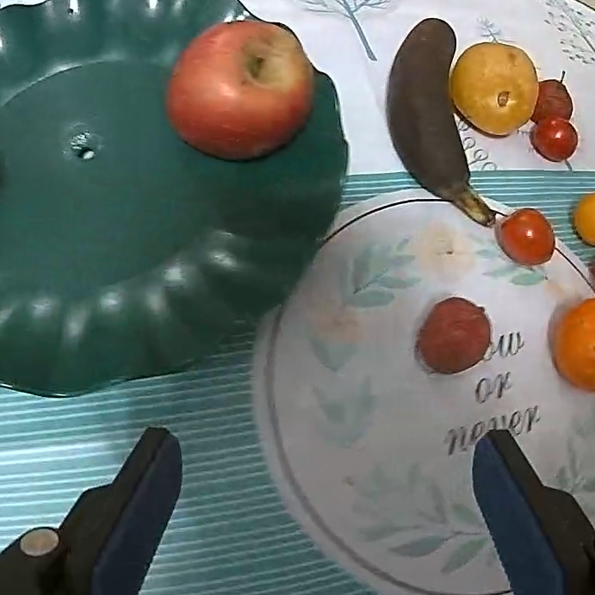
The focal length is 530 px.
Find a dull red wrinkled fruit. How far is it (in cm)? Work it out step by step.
Location: (454, 334)
Edge pixels: (437, 374), (473, 302)
Span in the image = √((473 − 437)² + (374 − 302)²) = 80 px
True span ≈ 3.4 cm
Distance from the camera = focal length × true span / span in the image = 530 × 3.4 / 80 = 22.5 cm
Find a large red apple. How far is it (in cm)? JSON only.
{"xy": [240, 89], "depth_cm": 20.2}
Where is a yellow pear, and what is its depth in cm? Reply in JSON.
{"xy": [494, 87], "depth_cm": 26.4}
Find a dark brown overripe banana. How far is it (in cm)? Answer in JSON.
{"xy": [424, 108], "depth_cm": 25.6}
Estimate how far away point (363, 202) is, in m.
0.259
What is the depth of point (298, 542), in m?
0.192
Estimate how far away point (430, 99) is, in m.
0.259
